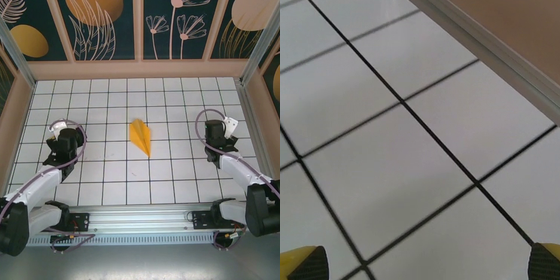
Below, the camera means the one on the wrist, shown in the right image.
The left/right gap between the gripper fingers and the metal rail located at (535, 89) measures 0.10 m right.
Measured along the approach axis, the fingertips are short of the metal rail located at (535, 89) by 0.21 m.
